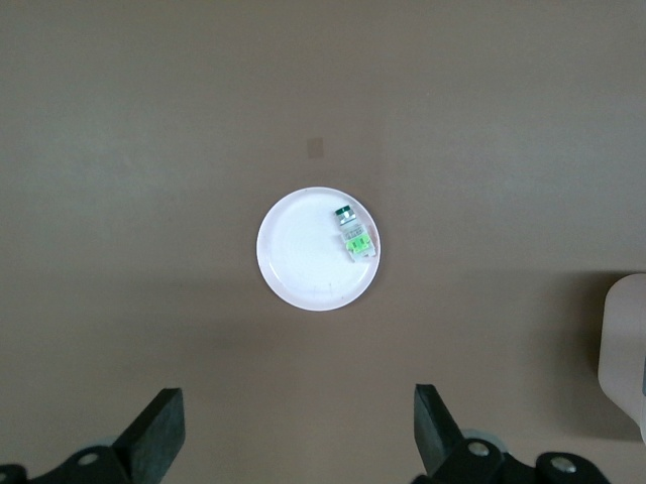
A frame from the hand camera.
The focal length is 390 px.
Counting only the direction the gripper points, the small white plate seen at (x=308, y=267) is ahead of the jaw tips by 17.2 inches.
